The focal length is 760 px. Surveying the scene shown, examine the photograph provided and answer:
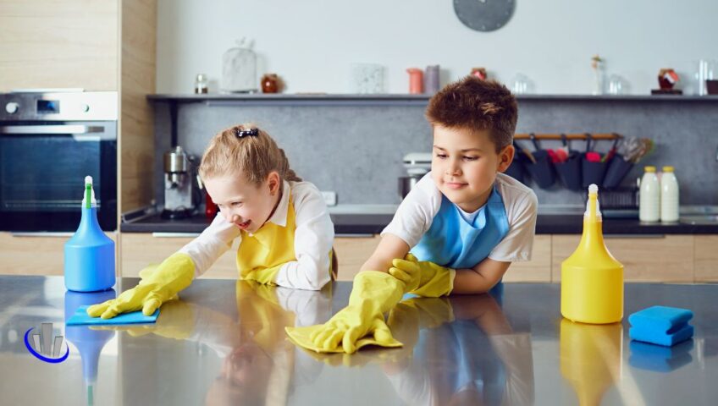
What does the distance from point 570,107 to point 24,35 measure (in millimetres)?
2375

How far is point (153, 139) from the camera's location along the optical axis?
3564 millimetres

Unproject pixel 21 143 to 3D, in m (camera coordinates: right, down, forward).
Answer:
(-1.39, -0.25, 3.14)

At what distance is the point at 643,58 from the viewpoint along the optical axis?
3.46 meters

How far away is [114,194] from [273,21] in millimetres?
1084

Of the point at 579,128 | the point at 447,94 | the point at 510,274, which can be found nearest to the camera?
the point at 447,94

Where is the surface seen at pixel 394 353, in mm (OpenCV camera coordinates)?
(49, 203, 1028)

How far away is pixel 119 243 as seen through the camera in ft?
9.98

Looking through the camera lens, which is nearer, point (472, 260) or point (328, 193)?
point (472, 260)

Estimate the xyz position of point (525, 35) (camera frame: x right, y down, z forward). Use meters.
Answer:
(0.76, -0.77, 3.47)

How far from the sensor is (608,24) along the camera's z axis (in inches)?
136

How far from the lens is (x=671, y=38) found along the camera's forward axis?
345 centimetres

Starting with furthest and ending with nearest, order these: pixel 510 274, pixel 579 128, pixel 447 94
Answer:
pixel 579 128 → pixel 510 274 → pixel 447 94

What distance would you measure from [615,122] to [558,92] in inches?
11.7

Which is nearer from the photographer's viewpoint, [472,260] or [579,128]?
[472,260]

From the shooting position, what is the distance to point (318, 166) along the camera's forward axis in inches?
140

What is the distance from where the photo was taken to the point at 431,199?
1482 mm

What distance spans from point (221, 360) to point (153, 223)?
6.99ft

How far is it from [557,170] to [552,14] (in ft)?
2.34

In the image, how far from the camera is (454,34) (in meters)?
3.48

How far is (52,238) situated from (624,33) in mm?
2644

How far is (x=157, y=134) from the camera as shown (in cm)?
358
